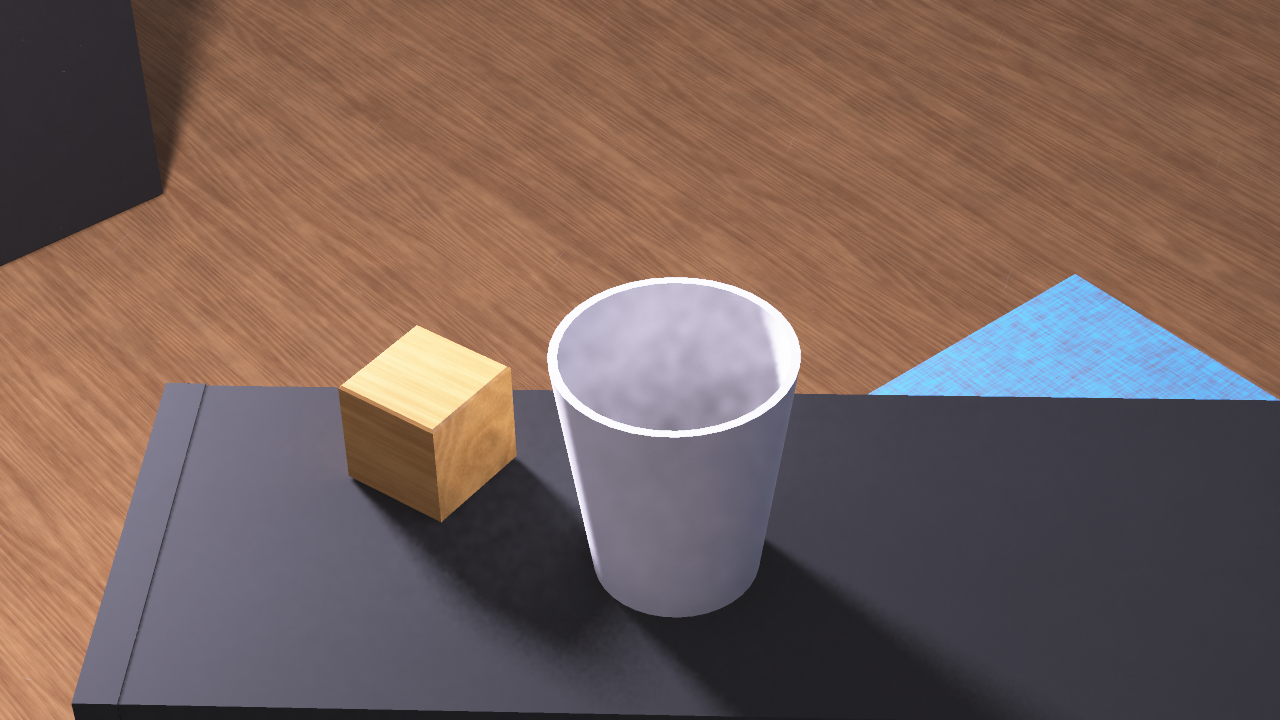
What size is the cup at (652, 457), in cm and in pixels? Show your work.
True size ~ 10.7 cm
Endpoints: (623, 603), (690, 278)
Size in pixels = sqrt((690 - 623)**2 + (603 - 278)**2) = 332 px
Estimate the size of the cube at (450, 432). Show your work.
True size ~ 6.4 cm
Endpoints: (348, 380), (508, 462)
Size in pixels = sqrt((508 - 348)**2 + (462 - 380)**2) = 180 px
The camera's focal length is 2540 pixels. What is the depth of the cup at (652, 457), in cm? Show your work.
Depth = focal length * true size / size in pixels = 2540 * 10.7 / 332 = 81.9 cm
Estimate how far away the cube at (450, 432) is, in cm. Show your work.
Depth = focal length * true size / size in pixels = 2540 * 6.4 / 180 = 90.3 cm
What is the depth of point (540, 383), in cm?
273.2
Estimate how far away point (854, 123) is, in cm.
310.7
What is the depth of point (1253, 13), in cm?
328.6
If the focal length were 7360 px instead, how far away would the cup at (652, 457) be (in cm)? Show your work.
Depth = focal length * true size / size in pixels = 7360 * 10.7 / 332 = 237.2 cm
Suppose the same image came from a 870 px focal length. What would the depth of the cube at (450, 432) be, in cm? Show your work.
Depth = focal length * true size / size in pixels = 870 * 6.4 / 180 = 30.9 cm
